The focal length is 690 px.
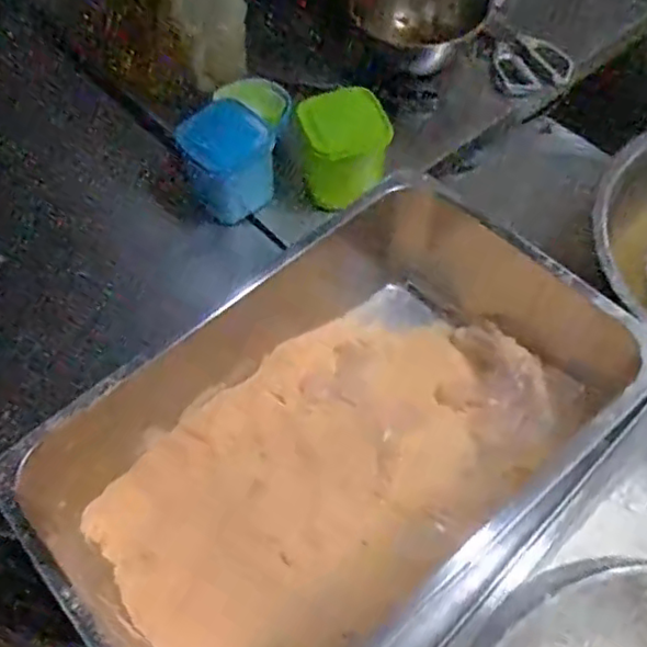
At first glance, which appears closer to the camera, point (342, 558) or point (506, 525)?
point (506, 525)

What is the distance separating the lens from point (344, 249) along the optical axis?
795mm

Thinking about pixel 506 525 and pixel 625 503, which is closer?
pixel 506 525

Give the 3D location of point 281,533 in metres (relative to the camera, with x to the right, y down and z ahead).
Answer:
(-0.043, 0.214, 0.692)

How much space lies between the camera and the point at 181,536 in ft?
2.261

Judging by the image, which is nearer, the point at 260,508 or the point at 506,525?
the point at 506,525

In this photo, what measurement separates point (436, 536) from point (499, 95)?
599 millimetres

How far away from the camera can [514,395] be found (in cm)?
71.0

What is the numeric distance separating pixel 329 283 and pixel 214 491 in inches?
10.44

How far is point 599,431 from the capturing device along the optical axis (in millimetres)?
589

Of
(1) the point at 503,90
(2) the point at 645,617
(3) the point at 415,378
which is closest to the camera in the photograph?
(2) the point at 645,617

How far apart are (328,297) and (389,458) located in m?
0.195

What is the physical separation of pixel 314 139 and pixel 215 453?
369mm

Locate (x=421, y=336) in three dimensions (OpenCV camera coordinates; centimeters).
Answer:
(10.9, 1.5, 78.4)

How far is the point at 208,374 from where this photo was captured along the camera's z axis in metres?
0.720

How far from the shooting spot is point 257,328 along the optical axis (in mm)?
747

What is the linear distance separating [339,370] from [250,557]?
0.218m

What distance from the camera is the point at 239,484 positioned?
2.313 feet

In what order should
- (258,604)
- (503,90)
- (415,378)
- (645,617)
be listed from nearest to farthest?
(645,617), (258,604), (415,378), (503,90)

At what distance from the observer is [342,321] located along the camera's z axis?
783 mm

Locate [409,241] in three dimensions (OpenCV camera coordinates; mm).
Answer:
(98, -93, 815)

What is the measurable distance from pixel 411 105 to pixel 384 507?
52.9 cm

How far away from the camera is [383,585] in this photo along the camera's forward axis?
67.5 centimetres
